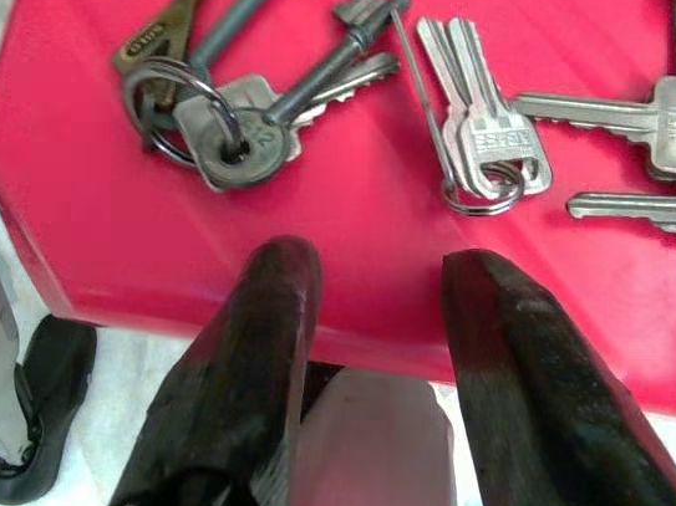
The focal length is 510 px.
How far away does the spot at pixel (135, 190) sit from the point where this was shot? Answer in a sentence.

That's 4.6 inches.

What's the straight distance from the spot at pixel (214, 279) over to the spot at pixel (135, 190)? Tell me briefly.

~1.1 inches

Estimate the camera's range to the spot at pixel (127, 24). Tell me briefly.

Depth: 4.9 inches.

